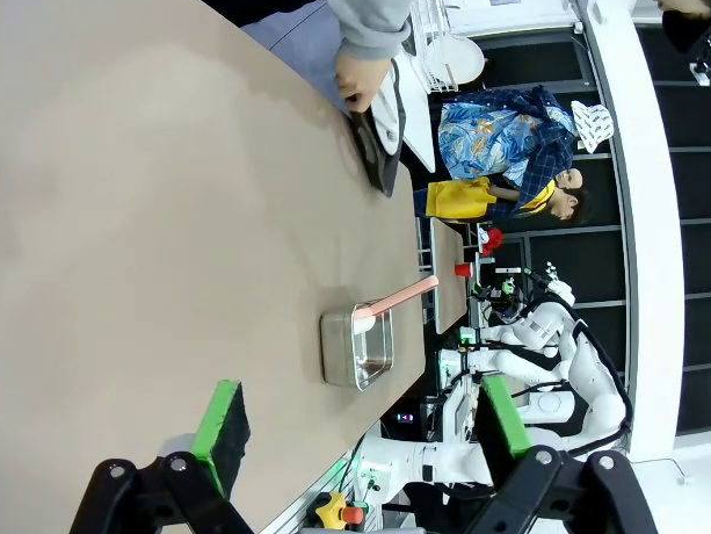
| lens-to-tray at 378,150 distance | 0.8 meters |
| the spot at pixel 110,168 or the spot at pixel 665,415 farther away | the spot at pixel 665,415 |
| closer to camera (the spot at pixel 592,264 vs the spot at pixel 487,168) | the spot at pixel 487,168 |
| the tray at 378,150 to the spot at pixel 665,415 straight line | 4.6 meters |
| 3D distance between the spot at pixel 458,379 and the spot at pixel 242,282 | 1.9 meters |
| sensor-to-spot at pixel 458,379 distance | 2.2 meters |
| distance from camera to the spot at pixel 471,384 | 2.5 meters |
